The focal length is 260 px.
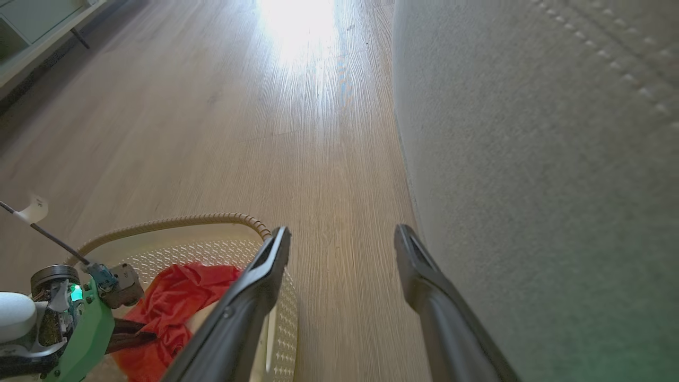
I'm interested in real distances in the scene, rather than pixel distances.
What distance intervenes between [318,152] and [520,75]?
471 mm

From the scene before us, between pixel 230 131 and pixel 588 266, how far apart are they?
709 millimetres

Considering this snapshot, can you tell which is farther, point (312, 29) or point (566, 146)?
point (312, 29)

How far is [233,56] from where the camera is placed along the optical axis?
0.92m

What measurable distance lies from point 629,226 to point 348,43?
2.903 feet

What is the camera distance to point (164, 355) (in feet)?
1.07

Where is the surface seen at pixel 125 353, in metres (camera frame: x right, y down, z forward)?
(-0.279, 0.212, 0.333)

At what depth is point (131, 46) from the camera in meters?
1.23

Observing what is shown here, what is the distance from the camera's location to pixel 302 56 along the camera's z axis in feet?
2.70

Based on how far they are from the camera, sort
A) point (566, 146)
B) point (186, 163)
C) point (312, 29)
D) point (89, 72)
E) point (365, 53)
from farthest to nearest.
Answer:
1. point (89, 72)
2. point (312, 29)
3. point (365, 53)
4. point (186, 163)
5. point (566, 146)

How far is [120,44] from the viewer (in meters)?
1.29

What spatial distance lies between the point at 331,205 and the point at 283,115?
31.0cm

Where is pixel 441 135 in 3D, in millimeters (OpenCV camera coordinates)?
(73, -40, 189)

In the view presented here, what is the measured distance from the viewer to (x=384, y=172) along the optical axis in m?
0.50

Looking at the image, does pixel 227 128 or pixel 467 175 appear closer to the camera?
pixel 467 175

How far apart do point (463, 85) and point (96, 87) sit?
56.34 inches

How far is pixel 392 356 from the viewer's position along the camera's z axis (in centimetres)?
32.6

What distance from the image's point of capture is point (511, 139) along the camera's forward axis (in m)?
0.11

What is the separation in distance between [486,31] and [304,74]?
0.70 meters

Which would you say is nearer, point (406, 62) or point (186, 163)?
point (406, 62)

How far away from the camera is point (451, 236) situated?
0.597ft

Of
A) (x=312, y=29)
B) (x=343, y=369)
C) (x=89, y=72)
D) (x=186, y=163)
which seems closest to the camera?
(x=343, y=369)

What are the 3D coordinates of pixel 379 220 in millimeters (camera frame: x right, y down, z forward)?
(66, 49, 438)
